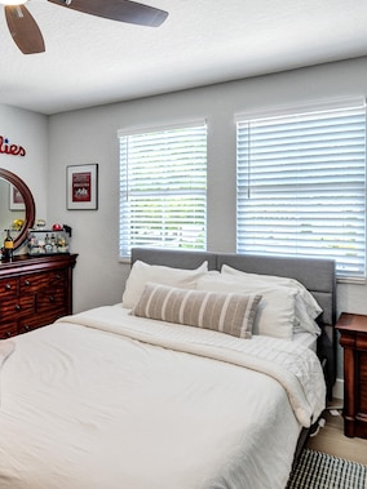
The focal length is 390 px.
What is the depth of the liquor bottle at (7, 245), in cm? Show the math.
Opposite edges: (9, 229), (7, 261)
True size ≈ 33.3 cm
Apparent size = √((9 − 7)² + (261 − 229)²) = 32 px
Depth = focal length × true size ÷ apparent size = 390 × 33.3 ÷ 32 = 405.8 cm
